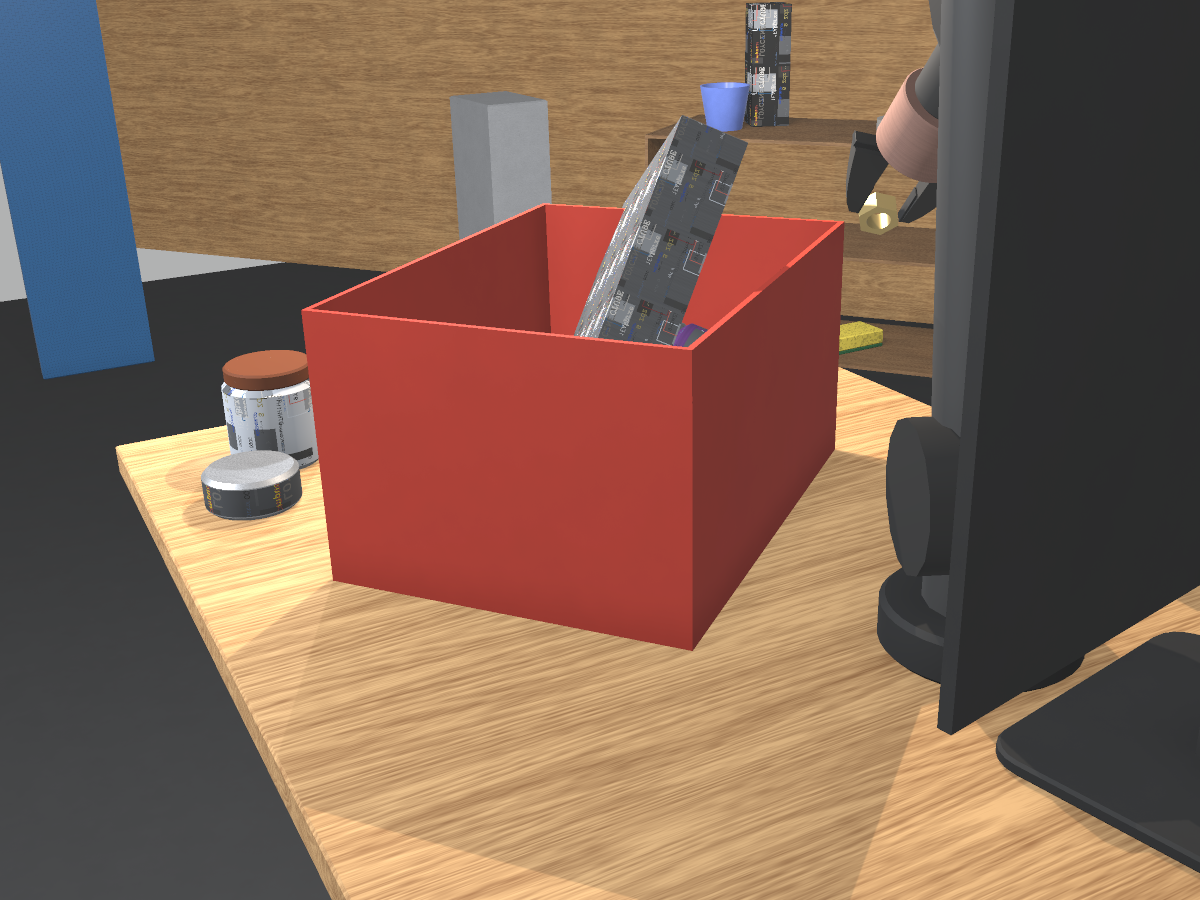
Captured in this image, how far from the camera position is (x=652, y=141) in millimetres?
2321

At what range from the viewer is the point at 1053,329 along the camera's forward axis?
1.785 ft

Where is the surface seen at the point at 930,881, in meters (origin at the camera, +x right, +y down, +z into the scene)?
(0.174, 0.227, 0.688)

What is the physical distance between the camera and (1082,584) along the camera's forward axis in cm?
62.2

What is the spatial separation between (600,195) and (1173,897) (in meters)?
4.365

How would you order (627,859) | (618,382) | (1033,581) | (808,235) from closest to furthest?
(1033,581) < (627,859) < (618,382) < (808,235)

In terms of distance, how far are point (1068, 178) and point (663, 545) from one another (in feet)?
1.421

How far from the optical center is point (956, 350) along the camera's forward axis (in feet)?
2.703

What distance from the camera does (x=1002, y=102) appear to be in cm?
48.2

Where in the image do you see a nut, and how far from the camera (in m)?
[878, 220], 1.138 m

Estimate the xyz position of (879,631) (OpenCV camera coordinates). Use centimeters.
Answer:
(19.5, 12.6, 90.8)

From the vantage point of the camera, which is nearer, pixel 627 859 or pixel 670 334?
pixel 627 859

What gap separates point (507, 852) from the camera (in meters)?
0.719

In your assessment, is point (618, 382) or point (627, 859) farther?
point (618, 382)

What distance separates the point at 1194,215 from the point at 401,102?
15.688ft

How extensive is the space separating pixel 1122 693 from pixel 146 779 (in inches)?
70.46

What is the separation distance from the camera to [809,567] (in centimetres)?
102.4

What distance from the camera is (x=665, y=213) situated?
39.63 inches

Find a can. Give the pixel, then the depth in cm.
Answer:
(251, 485), 112.3 cm
